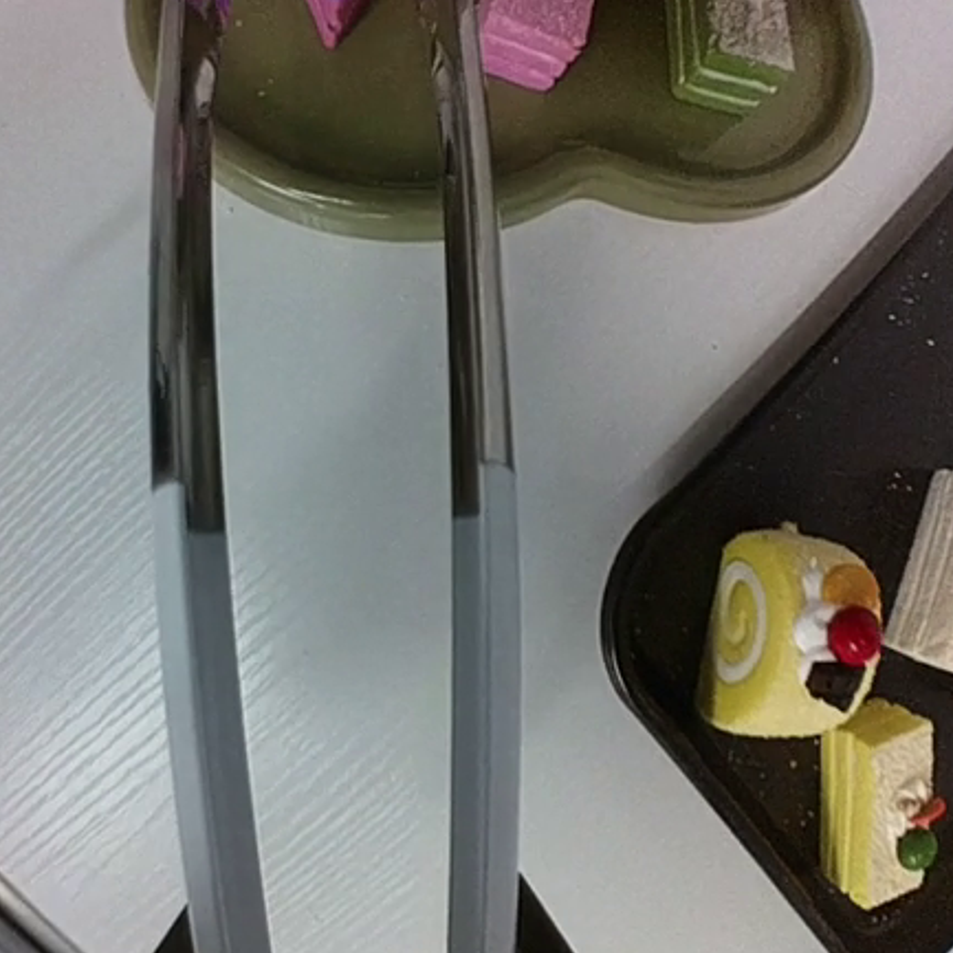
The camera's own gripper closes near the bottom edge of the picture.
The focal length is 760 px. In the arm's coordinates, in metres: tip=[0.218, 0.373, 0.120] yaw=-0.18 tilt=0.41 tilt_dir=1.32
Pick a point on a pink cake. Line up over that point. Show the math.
Pink cake: at (533, 34)
Spot straight below the gripper: (349, 682)
Offset right in the picture ≈ 0.050 m
Offset up in the picture ≈ 0.176 m
Picture right, in the arm's axes = (cos(yaw), sin(yaw)) = (cos(-0.18), sin(-0.18)) = (0.984, -0.179)
Picture up, in the arm's axes = (-sin(yaw), cos(yaw)) = (0.179, 0.984)
Move = offset right · picture right + offset up · picture up = 0.050 · (0.984, -0.179) + 0.176 · (0.179, 0.984) = (0.081, 0.164) m
Goal = tip + move = (0.218, 0.373) + (0.081, 0.164) = (0.299, 0.537) m
Distance to move = √(0.081² + 0.164²) = 0.183 m
Already lined up (within 0.02 m)? 0.183 ≥ 0.02, so no
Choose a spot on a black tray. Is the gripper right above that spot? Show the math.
Black tray: at (912, 434)
Spot straight below the gripper: (349, 682)
Offset right in the picture ≈ 0.195 m
Offset up in the picture ≈ 0.073 m
Picture right, in the arm's axes = (cos(yaw), sin(yaw)) = (cos(-0.18), sin(-0.18)) = (0.984, -0.179)
Picture up, in the arm's axes = (-sin(yaw), cos(yaw)) = (0.179, 0.984)
Move = offset right · picture right + offset up · picture up = 0.195 · (0.984, -0.179) + 0.073 · (0.179, 0.984) = (0.205, 0.037) m
Goal = tip + move = (0.218, 0.373) + (0.205, 0.037) = (0.423, 0.410) m
Distance to move = √(0.205² + 0.037²) = 0.208 m
Lined up (within 0.02 m)? 0.208 ≥ 0.02, so no
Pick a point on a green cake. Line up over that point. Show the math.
Green cake: at (725, 42)
Spot straight below the gripper: (349, 682)
Offset right in the picture ≈ 0.107 m
Offset up in the picture ≈ 0.181 m
Picture right, in the arm's axes = (cos(yaw), sin(yaw)) = (cos(-0.18), sin(-0.18)) = (0.984, -0.179)
Picture up, in the arm's axes = (-sin(yaw), cos(yaw)) = (0.179, 0.984)
Move = offset right · picture right + offset up · picture up = 0.107 · (0.984, -0.179) + 0.181 · (0.179, 0.984) = (0.138, 0.159) m
Goal = tip + move = (0.218, 0.373) + (0.138, 0.159) = (0.356, 0.532) m
Distance to move = √(0.138² + 0.159²) = 0.211 m
Already lined up (within 0.02 m)? 0.211 ≥ 0.02, so no
